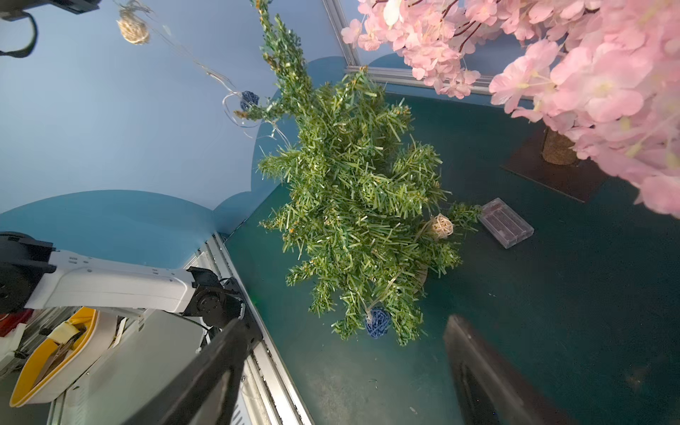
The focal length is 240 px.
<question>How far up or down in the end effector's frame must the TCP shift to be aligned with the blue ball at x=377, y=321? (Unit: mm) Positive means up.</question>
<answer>-163</answer>
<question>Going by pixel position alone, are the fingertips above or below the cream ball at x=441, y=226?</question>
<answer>below</answer>
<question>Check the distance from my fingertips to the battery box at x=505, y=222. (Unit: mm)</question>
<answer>444</answer>
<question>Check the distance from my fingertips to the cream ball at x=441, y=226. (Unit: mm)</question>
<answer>241</answer>
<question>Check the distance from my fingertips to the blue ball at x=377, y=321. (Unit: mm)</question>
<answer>217</answer>
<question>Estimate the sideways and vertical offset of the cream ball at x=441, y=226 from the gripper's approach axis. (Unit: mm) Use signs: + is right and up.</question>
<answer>[126, -71]</answer>
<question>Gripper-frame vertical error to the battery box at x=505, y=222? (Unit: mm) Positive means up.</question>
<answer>-133</answer>
